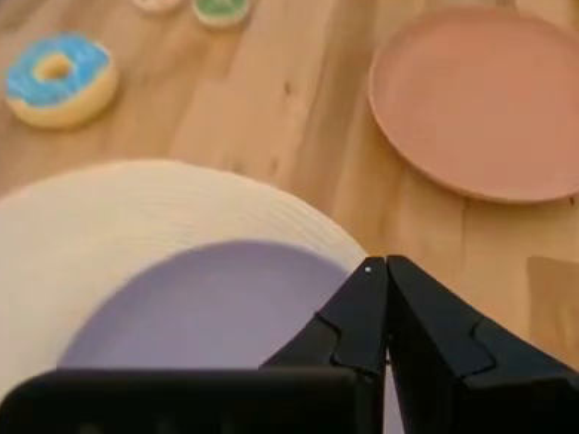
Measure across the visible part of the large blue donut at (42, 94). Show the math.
Actual size ≈ 6.8 cm
Edges: (24, 101), (86, 39)
Size in pixels = sqrt((86 - 24)^2 + (101 - 39)^2) = 88 px
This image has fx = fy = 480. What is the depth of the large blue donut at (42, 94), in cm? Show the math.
Depth = focal length * actual size / size in pixels = 480 * 6.8 / 88 = 37.1 cm
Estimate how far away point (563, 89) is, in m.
0.385
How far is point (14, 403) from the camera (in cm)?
3.5
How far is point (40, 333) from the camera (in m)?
0.284
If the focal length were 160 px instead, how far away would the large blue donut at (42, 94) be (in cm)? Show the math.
Depth = focal length * actual size / size in pixels = 160 * 6.8 / 88 = 12.4 cm
